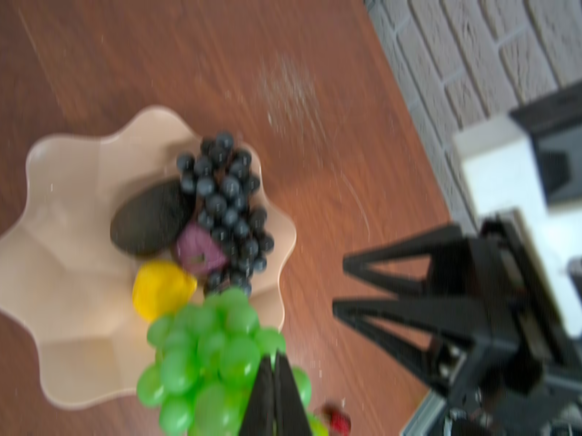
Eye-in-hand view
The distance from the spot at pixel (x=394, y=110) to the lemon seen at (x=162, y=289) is 53.0cm.
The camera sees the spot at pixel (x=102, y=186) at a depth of 22.7cm.
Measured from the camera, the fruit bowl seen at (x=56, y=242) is 19.4cm away.
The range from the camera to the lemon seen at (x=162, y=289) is 21.7cm.
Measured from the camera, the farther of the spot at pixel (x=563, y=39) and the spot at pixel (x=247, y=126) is the spot at pixel (x=563, y=39).
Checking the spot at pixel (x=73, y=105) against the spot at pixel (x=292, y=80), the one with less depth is the spot at pixel (x=73, y=105).
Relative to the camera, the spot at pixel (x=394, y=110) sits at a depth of 53.0cm.
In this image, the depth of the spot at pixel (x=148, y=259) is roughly 24.6cm.
